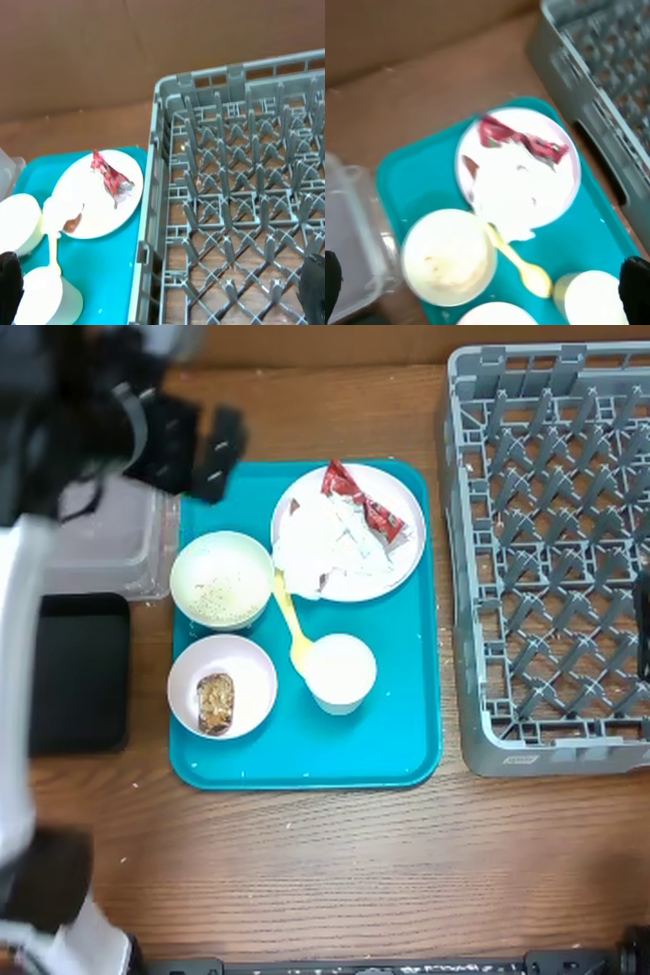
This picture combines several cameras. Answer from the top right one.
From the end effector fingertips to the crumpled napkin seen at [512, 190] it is 35.9 centimeters.
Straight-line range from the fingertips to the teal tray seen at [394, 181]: 37.7 centimeters.
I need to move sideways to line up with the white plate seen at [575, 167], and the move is 14.7 centimeters right.
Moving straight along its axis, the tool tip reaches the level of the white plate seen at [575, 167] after 33.5 centimeters.
